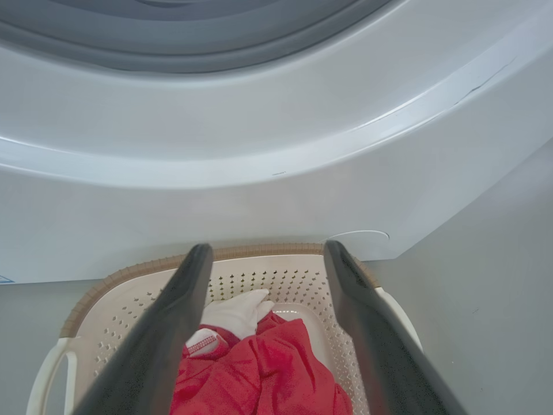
**Work out how much farther the surface at 293,204 lies from the camera than the surface at 129,389 does.
A) 8 inches
B) 5 inches**
A)

**How far is the surface at 242,302 from me, looking through this camera?
A) 22 inches
B) 6 inches
C) 12 inches
D) 42 inches**
C)

**From this vantage point, how far off is the surface at 237,217?
A) 5 inches
B) 10 inches**
B)

